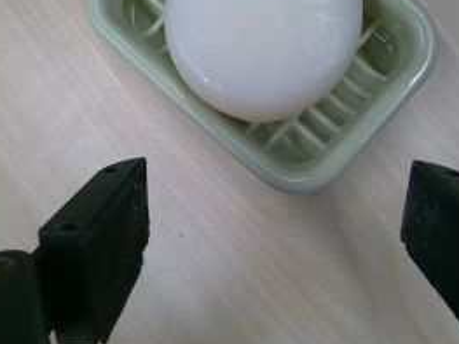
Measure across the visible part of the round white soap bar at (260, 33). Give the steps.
Actual size ≈ 6.2 cm
Endpoints: (166, 33), (360, 33)
Apparent size = 360 − 166 = 194 px
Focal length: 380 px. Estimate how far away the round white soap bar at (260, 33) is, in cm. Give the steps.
Depth = focal length × actual size / apparent size = 380 × 6.2 / 194 = 12.1 cm
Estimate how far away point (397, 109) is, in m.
0.135
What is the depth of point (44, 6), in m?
0.182
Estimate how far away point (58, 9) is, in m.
0.181
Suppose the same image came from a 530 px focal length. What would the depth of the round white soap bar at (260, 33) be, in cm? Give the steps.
Depth = focal length × actual size / apparent size = 530 × 6.2 / 194 = 16.9 cm
